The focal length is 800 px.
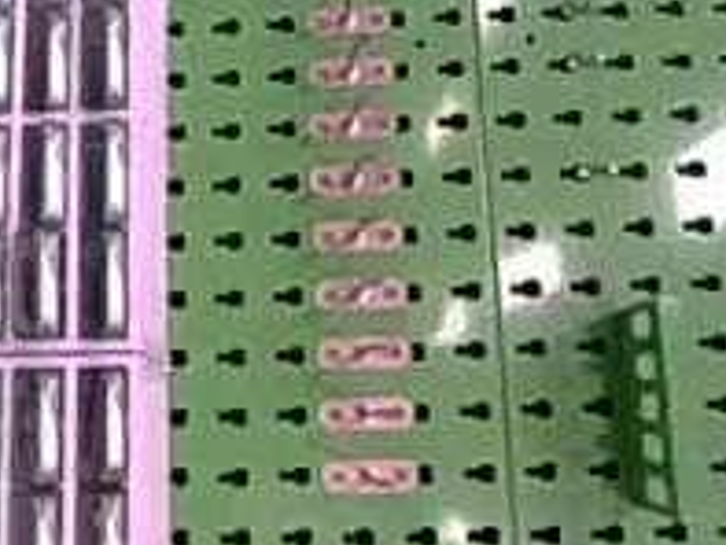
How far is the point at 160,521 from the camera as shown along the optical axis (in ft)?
1.955

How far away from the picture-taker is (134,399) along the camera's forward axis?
1.660 ft

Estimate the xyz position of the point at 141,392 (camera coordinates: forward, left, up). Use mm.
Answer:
(519, 149, -81)

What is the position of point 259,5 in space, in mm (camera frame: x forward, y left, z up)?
(720, 96, 244)

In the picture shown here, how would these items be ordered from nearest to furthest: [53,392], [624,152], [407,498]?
[53,392] → [407,498] → [624,152]

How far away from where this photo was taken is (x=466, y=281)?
27.40 inches

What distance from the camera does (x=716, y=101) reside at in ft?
2.458

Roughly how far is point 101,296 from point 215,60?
0.940ft

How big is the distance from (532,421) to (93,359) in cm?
36.5

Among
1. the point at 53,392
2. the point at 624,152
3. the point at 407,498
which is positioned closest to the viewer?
the point at 53,392

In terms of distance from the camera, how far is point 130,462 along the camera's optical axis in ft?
1.615

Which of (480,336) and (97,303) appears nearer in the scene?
(97,303)

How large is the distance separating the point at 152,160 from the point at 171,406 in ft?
0.672

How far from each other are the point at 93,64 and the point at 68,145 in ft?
0.209

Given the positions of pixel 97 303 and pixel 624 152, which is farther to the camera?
pixel 624 152

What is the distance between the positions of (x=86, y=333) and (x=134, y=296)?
0.132 feet

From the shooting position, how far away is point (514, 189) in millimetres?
715

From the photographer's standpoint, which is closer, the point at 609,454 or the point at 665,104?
the point at 609,454

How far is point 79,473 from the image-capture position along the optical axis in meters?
0.489

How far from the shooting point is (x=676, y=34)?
757 mm

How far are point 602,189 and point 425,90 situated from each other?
0.568 feet

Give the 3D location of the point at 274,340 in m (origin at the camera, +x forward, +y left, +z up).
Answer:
(0.670, 0.077, -0.058)

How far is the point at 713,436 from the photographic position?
698 millimetres
